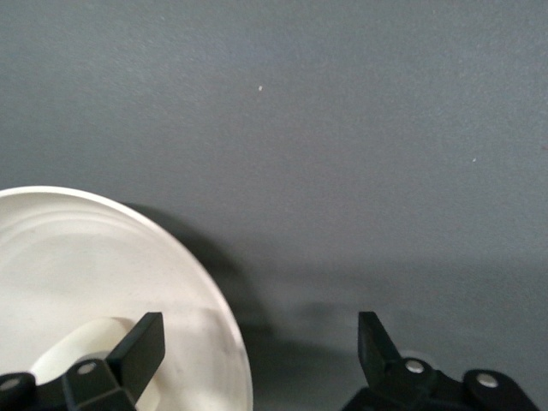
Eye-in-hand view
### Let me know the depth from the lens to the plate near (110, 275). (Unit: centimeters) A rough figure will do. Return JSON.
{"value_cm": 18}

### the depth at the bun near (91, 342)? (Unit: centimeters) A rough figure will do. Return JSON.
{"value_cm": 17}

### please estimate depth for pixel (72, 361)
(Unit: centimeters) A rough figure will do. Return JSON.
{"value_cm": 16}

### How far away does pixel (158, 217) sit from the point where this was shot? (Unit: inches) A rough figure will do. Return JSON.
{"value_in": 7}

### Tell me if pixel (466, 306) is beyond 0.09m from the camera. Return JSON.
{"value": true}

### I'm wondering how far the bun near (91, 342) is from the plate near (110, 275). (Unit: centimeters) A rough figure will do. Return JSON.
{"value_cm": 3}

